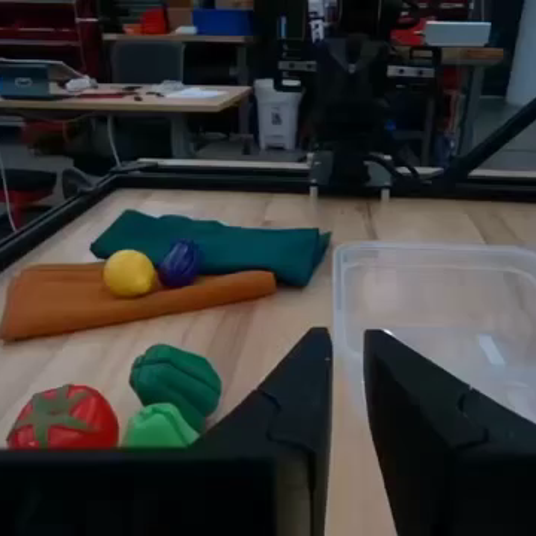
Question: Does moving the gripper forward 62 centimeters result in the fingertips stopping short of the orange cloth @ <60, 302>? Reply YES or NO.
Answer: NO

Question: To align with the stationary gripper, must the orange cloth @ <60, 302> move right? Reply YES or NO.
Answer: YES

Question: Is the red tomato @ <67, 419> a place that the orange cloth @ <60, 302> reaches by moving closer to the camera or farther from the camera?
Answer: closer

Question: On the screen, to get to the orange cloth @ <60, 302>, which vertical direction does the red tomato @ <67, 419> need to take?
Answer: up

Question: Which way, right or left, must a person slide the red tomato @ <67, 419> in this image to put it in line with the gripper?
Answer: right

